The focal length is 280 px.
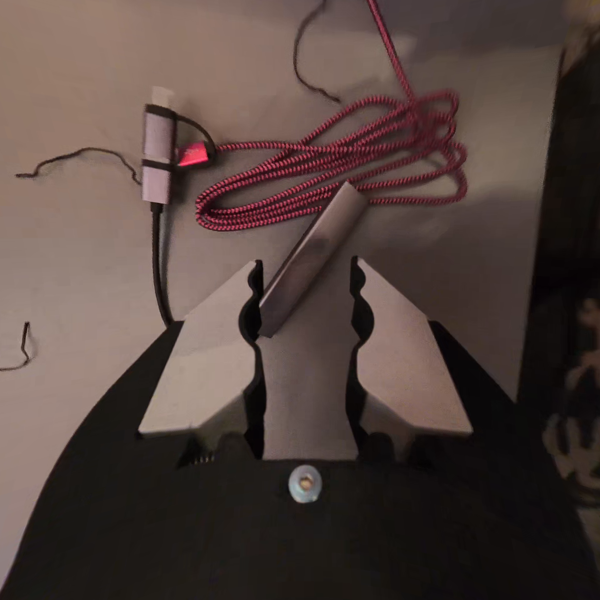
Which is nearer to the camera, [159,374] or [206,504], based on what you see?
[206,504]

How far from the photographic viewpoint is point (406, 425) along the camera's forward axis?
0.205ft

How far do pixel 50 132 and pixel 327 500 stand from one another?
0.771 feet

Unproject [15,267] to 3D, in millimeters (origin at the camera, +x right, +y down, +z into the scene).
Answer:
(-177, -21, 177)

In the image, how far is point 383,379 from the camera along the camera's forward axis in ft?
0.239

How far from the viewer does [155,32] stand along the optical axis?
15.9 cm

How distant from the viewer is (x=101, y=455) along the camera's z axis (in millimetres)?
59

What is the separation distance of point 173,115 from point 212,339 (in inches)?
5.36

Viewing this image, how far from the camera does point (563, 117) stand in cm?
23.0

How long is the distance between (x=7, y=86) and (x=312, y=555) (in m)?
0.265

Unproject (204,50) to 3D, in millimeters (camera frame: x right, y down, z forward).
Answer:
(-56, -149, 161)

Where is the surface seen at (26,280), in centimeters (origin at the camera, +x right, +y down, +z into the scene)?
(-17.1, -1.3, 17.9)

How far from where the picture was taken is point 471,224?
0.583ft

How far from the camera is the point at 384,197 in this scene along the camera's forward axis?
17.6cm

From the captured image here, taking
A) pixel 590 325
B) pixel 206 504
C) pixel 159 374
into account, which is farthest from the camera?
pixel 590 325

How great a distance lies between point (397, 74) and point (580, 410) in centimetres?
30.6

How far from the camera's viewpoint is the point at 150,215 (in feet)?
0.571

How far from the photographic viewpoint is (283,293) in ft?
0.568

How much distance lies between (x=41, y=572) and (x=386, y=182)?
0.630 ft

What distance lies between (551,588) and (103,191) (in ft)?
0.756

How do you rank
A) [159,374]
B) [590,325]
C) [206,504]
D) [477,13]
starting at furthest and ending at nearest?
[590,325] > [477,13] > [159,374] > [206,504]

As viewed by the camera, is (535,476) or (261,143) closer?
(535,476)
